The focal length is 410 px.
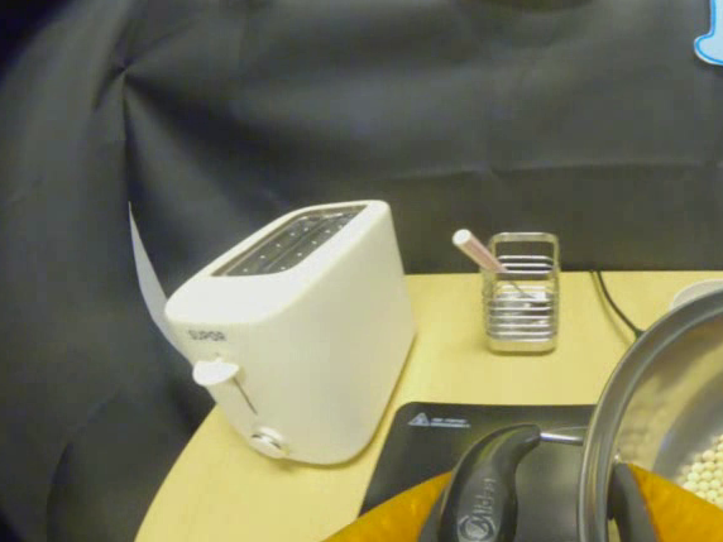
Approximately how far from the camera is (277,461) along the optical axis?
331 millimetres

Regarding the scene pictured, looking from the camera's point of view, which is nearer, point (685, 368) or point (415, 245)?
point (685, 368)

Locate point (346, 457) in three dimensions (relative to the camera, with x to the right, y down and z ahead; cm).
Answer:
(-2.5, 17.0, 30.5)

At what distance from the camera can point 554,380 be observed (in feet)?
1.121

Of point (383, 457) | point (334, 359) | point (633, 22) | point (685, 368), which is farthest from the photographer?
point (633, 22)

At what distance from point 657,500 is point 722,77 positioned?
1.965ft

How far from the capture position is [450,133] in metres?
0.502

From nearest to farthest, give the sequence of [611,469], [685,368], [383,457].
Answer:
[611,469], [685,368], [383,457]

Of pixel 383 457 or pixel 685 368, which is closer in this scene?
pixel 685 368

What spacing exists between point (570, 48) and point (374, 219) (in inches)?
14.21

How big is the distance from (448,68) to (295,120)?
0.752 ft

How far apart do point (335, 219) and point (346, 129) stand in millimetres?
224

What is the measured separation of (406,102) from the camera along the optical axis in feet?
1.651

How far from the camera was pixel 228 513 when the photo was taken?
0.282 m

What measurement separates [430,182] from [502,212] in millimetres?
112

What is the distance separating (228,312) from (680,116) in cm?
57.0

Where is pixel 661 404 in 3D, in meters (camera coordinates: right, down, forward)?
(0.141, 0.077, 0.147)

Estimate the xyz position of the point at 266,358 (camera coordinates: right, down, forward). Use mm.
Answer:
(-65, 60, 252)

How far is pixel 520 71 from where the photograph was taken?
17.21 inches

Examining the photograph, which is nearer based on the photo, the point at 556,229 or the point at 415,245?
the point at 556,229

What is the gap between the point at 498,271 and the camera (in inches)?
14.57

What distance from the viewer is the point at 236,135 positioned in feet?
1.949

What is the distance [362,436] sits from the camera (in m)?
0.314
